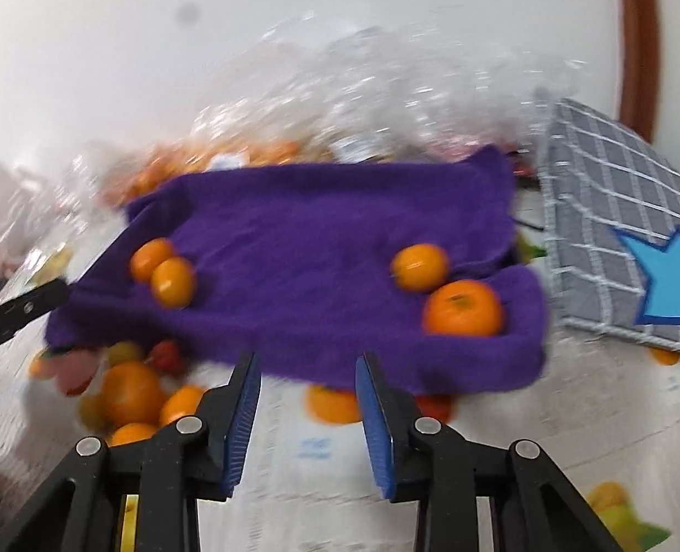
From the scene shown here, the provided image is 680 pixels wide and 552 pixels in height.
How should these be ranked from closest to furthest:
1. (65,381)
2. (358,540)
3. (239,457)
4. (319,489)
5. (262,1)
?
(239,457)
(358,540)
(319,489)
(65,381)
(262,1)

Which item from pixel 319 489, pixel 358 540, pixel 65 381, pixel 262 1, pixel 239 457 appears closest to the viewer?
pixel 239 457

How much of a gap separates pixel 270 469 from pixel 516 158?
0.37 m

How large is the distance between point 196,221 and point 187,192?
0.05m

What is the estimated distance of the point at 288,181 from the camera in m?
0.34

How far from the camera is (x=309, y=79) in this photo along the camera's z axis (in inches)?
14.92

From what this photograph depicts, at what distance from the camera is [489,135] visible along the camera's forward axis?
30.9 centimetres

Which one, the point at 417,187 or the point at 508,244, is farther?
the point at 417,187

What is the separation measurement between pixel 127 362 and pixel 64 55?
577 mm

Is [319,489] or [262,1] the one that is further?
[262,1]

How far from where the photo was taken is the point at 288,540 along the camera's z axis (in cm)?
12.1

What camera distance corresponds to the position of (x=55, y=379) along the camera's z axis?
18.8 cm

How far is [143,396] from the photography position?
15.6 cm

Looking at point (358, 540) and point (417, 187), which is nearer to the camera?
point (358, 540)

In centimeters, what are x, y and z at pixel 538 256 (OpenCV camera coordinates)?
(17.1, -1.6, 25.4)

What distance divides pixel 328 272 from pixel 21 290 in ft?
1.25

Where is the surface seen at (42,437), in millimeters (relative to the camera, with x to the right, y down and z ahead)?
(-207, 118, 149)

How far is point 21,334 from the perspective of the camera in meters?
0.23

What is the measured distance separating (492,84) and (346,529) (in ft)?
1.21

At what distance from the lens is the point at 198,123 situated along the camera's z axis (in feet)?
1.31

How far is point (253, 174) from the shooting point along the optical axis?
0.34m

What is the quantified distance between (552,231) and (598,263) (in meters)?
0.05

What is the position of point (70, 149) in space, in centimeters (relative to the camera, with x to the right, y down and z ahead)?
(-50.9, -24.6, 46.3)
